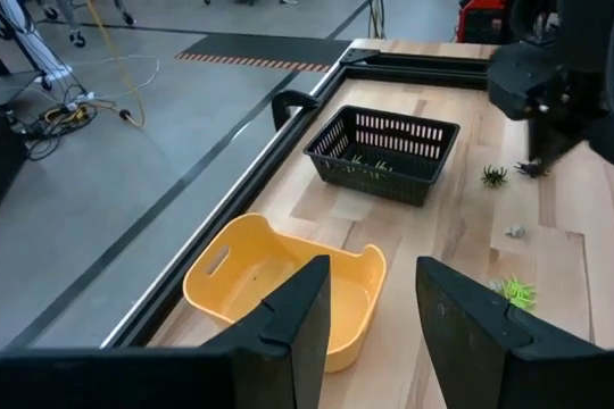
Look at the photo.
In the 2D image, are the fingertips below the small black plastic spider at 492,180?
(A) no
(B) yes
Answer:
(B) yes
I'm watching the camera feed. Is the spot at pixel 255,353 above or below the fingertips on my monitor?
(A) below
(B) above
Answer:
(A) below
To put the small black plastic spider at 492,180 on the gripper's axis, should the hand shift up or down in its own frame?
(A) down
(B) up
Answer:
(A) down
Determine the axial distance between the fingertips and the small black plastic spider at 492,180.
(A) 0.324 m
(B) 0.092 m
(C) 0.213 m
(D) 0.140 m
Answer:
(A) 0.324 m
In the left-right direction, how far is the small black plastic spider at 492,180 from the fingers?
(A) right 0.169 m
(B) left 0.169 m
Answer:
(A) right 0.169 m
